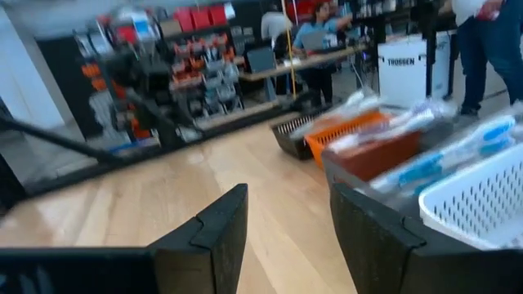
By how much should the gripper move forward to bring its tips level with the white bin near (479, 199)? Round it.
12 centimetres
How much left-right adjustment before the fingers are lined up with the white bin near (479, 199)? Round it.
19 centimetres right
Work out whether, in its camera frame, the gripper shifts up or down to point straight at the white bin near (479, 199).
down
